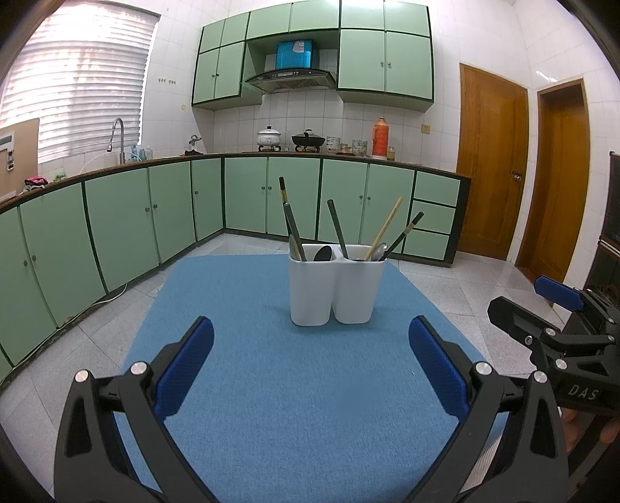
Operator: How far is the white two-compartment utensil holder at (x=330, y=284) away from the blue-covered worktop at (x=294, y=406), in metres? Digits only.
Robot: 0.188
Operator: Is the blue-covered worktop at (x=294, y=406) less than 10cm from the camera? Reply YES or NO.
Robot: NO
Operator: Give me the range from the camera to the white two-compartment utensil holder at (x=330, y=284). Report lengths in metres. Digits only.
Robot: 0.363
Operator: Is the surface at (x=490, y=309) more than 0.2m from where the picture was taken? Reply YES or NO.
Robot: NO
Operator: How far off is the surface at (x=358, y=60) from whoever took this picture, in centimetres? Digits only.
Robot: 143.3
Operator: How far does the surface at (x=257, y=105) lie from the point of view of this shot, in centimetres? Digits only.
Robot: 222.0
